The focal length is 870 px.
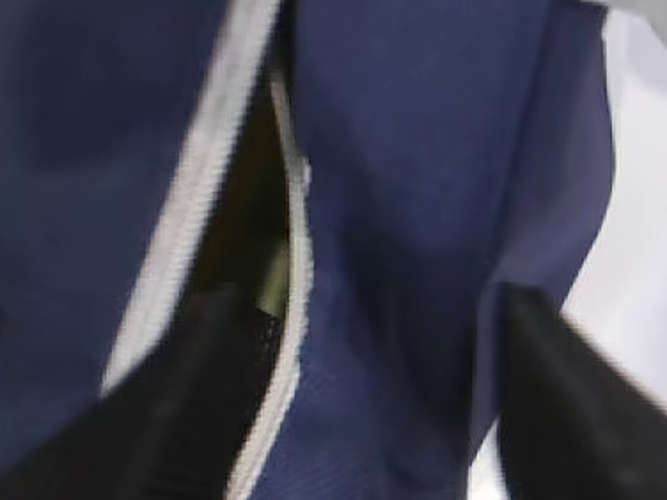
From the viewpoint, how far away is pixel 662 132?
31.7cm

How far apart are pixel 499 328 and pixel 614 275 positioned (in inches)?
8.94

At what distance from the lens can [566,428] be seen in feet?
0.287

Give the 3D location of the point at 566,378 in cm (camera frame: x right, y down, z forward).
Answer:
(2.5, 1.4, 9.3)

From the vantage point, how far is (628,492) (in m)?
0.074

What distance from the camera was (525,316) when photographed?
0.107 metres

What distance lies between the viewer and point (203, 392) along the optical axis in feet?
0.323

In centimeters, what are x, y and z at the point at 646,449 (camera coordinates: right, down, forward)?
(2.8, 1.8, 8.1)

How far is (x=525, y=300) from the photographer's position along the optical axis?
11.3cm

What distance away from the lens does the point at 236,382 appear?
117 mm

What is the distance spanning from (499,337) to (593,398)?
25mm

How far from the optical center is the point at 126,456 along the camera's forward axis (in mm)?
82

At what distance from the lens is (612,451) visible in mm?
80

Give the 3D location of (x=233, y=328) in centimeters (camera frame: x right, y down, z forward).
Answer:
(-1.3, 1.0, 11.3)
